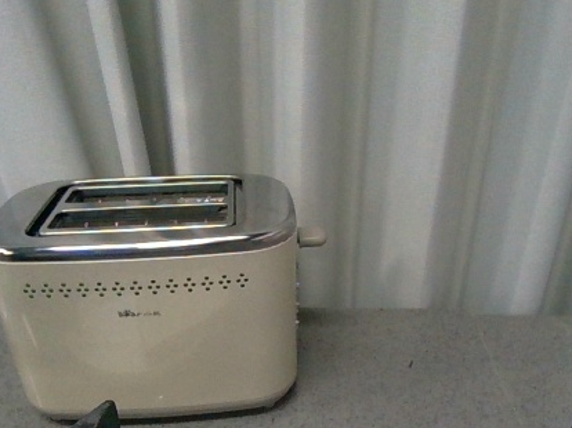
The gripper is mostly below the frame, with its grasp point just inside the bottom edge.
the toaster left/right from fingers (centimetres; use signs: + is right): -12
remaining stroke from fingertips to the toaster (centimetres): 29
